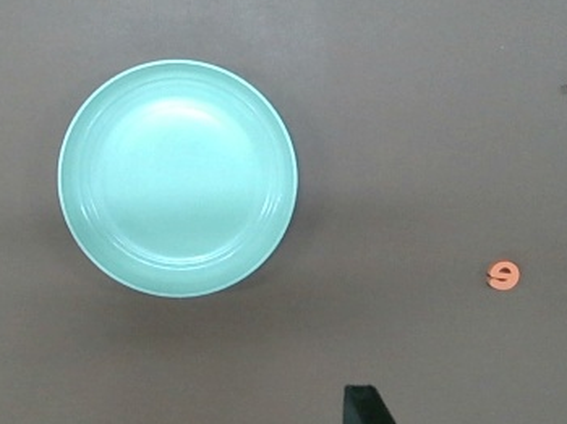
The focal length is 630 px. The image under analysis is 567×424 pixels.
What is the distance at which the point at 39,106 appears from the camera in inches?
19.96

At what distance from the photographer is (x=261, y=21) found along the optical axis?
515 millimetres

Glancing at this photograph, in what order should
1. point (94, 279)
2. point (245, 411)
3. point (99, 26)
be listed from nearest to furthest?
point (99, 26) → point (94, 279) → point (245, 411)

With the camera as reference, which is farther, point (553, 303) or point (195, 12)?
point (553, 303)

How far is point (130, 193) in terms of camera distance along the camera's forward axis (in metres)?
0.523

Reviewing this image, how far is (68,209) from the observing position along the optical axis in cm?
50.1

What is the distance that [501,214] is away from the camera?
0.569m

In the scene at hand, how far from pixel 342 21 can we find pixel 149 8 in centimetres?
16.1

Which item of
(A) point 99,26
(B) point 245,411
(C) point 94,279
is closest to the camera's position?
(A) point 99,26

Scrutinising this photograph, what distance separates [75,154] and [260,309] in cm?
20.9

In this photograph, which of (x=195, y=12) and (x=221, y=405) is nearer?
(x=195, y=12)

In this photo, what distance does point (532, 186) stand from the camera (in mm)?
567

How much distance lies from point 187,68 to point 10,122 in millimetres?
160

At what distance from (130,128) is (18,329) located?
0.207m

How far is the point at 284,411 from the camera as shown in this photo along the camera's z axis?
0.581 m

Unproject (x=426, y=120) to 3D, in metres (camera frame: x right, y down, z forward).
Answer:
(0.119, -0.078, 0.547)

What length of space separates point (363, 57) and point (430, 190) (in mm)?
127

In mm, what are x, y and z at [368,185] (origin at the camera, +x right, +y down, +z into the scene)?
(71, -24, 552)

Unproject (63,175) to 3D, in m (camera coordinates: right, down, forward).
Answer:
(-0.180, -0.030, 0.496)

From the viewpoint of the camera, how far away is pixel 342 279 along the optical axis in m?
0.564

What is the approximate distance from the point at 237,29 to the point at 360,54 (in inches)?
4.14

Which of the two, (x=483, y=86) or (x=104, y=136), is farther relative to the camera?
(x=483, y=86)

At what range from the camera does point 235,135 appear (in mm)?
524
